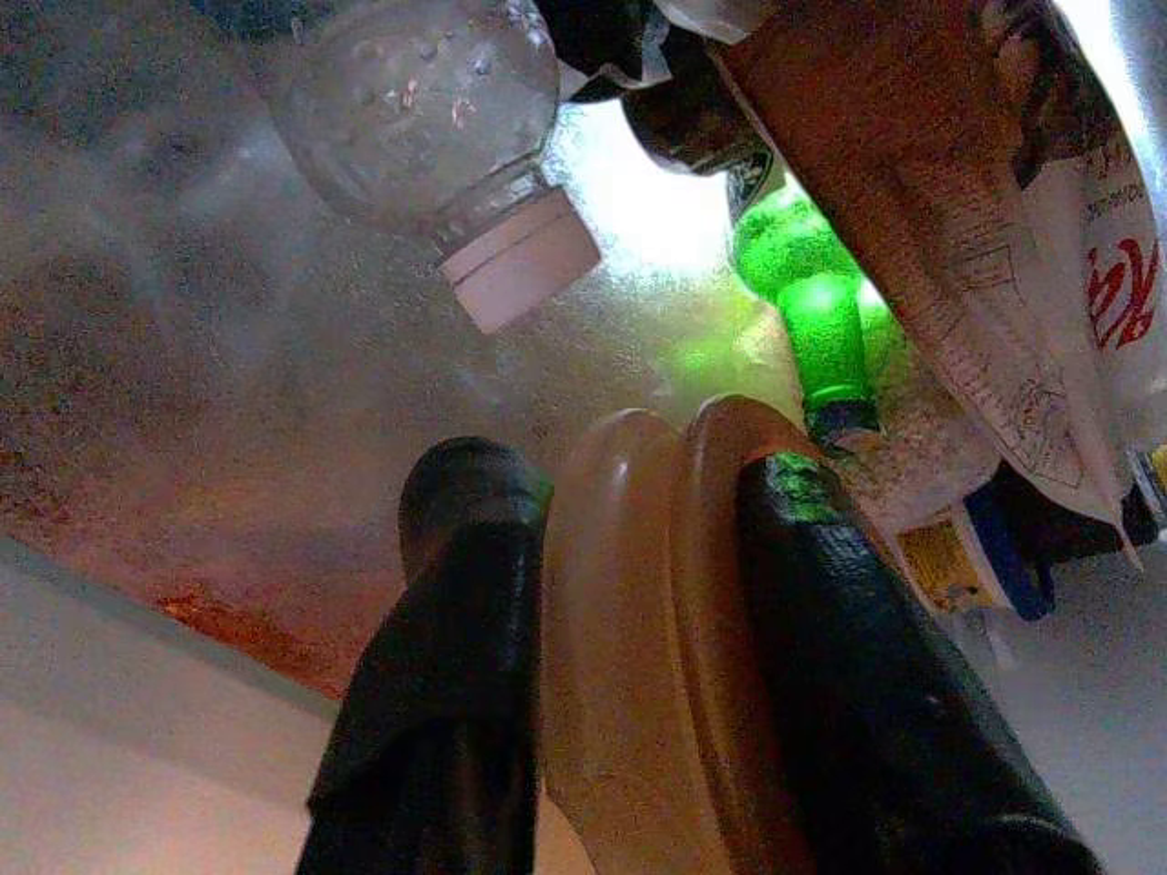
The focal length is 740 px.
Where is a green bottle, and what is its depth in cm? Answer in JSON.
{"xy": [795, 265], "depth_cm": 33.0}
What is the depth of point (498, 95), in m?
0.129
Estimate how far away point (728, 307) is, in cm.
33.8
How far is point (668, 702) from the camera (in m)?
0.065
